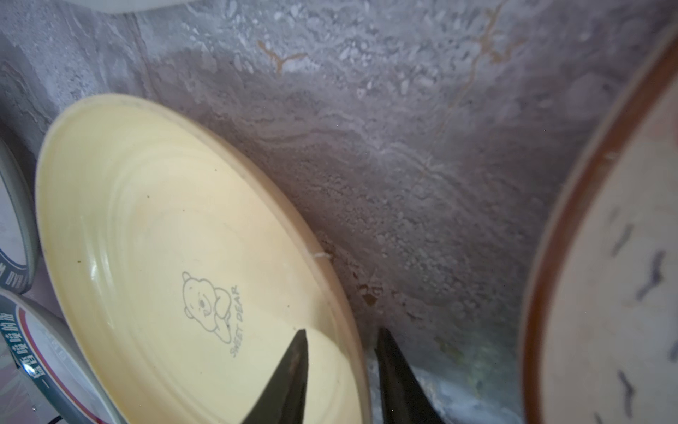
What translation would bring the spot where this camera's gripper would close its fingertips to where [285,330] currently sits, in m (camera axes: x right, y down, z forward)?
(-0.025, 0.004, 0.017)

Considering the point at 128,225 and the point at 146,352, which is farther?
the point at 146,352

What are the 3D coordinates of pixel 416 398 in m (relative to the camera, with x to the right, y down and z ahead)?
(0.020, 0.048, 0.064)

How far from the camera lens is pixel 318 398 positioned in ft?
0.374

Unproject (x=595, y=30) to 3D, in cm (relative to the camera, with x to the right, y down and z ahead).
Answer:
(5.8, -3.7, 5.4)

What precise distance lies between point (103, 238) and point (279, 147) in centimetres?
13.7

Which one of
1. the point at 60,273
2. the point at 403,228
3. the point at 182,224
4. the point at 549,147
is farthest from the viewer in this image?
the point at 60,273

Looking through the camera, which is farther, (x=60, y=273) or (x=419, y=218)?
(x=60, y=273)

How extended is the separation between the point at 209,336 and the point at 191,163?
9.3cm

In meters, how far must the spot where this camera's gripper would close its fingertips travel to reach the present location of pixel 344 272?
0.026

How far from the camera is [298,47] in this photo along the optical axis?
0.081m

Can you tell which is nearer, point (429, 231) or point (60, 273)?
point (429, 231)

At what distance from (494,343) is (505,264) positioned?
0.091 ft

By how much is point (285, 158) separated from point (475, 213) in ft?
0.226

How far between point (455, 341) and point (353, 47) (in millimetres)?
100

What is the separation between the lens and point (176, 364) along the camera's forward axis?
157 mm

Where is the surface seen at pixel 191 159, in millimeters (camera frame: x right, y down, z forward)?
(-66, -19, 104)

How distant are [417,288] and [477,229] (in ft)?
0.094

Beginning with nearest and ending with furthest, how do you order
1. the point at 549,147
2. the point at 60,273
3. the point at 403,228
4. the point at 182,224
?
the point at 549,147
the point at 403,228
the point at 182,224
the point at 60,273

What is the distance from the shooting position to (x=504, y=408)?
0.085 metres

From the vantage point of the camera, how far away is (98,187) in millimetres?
128

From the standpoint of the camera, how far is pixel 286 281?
103 millimetres

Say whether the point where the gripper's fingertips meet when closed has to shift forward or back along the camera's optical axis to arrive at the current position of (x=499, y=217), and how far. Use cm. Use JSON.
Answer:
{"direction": "back", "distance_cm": 2.4}

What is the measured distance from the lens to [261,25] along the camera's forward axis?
3.32 inches

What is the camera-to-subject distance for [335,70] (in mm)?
79

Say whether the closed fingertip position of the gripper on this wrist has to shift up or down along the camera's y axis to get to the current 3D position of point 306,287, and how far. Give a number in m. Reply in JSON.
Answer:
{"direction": "up", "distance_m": 0.019}

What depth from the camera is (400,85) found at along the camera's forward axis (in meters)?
0.072
